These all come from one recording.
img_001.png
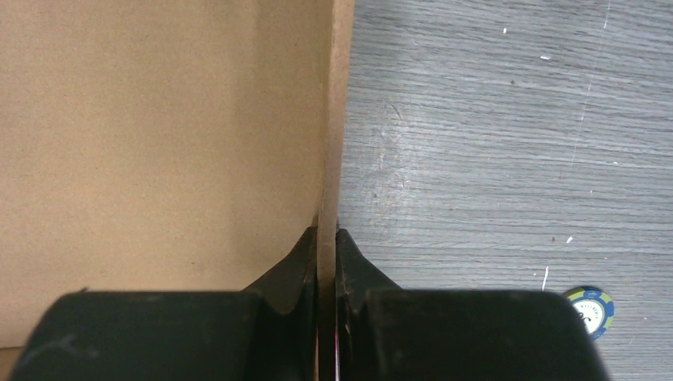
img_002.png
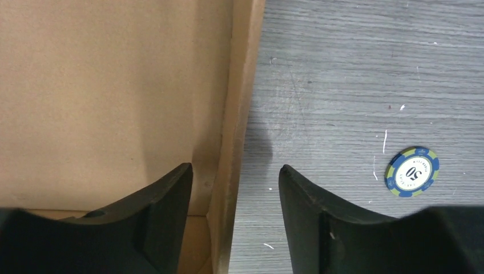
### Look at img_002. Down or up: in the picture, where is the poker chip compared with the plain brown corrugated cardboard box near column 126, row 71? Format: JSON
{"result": "down"}

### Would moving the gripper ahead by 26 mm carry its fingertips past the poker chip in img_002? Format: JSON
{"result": true}

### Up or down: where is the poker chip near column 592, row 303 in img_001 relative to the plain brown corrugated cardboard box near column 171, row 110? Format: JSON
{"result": "down"}

